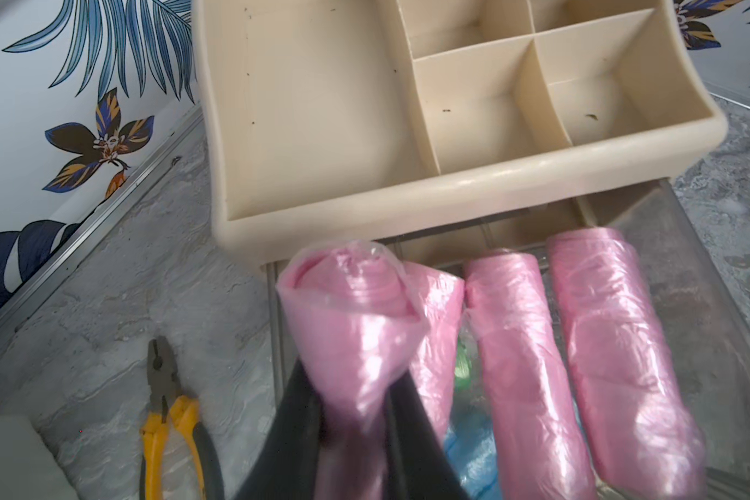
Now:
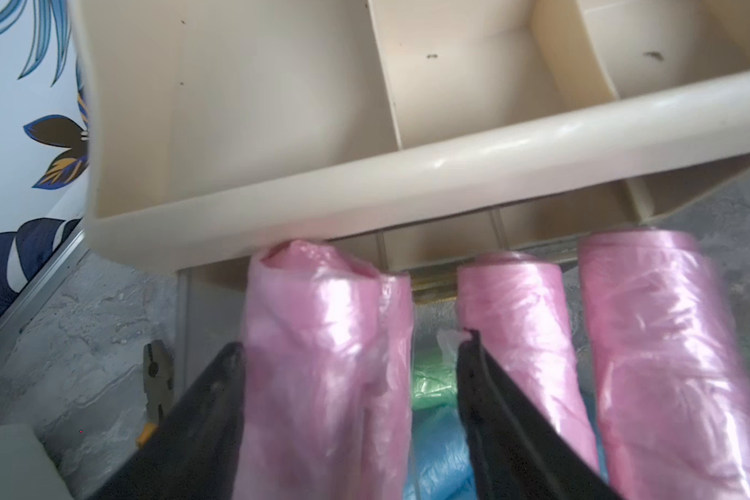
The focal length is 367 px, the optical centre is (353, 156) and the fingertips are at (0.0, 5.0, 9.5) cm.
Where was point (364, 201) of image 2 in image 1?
[413, 209]
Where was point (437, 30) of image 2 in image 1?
[450, 93]
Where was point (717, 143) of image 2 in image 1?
[629, 174]
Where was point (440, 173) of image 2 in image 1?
[464, 188]
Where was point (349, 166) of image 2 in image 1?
[404, 186]
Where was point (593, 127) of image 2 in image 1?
[557, 162]
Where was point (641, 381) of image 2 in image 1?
[594, 331]
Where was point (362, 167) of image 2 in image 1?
[412, 186]
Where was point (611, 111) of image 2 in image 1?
[567, 153]
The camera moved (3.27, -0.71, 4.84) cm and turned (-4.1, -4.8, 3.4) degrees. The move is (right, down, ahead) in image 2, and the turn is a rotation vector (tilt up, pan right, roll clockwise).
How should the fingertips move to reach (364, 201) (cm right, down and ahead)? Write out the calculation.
Same point in image 1: (413, 209)
Lens distortion: small
Without the rotation = (413, 209) rotated by (4.1, 4.8, -3.4) degrees = (447, 179)
Parallax in x = 447 - 364 = 83 px
Pixels from centre = 447 - 353 = 94 px
Depth = (focal length × move right - pixels from centre × move ahead) / parallax = (367 × 3.27 - 94 × 4.84) / 83 = (1200.09 - 454.96) / 83 = 745.13 / 83 = 9.0 cm
Right of the camera = (x - centre x) × depth / focal length = (364 - 353) × 9.0 / 367 = 0.3 cm
Down from the camera = (y - centre y) × depth / focal length = (201 - 156) × 9.0 / 367 = 1.1 cm
From the fingertips = (right, down, depth) - fingertips = (0.3, 1.1, 9.0) - (0.0, 5.0, 9.5) = (0.3, -3.9, -0.5) cm
Between the fingers? no
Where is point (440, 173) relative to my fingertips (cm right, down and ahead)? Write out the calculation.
Same point in image 1: (464, 188)
Lens distortion: small
Without the rotation = (464, 188) rotated by (4.1, 4.8, -3.4) degrees = (499, 154)
Parallax in x = 499 - 440 = 59 px
Pixels from centre = 499 - 353 = 146 px
Depth = (focal length × move right - pixels from centre × move ahead) / parallax = (367 × 3.27 - 146 × 4.84) / 59 = (1200.09 - 706.64) / 59 = 493.45 / 59 = 8.4 cm
Right of the camera = (x - centre x) × depth / focal length = (440 - 353) × 8.4 / 367 = 2.0 cm
Down from the camera = (y - centre y) × depth / focal length = (173 - 156) × 8.4 / 367 = 0.4 cm
From the fingertips = (right, down, depth) - fingertips = (2.0, 0.4, 8.4) - (0.0, 5.0, 9.5) = (2.0, -4.6, -1.1) cm
Between the fingers? no
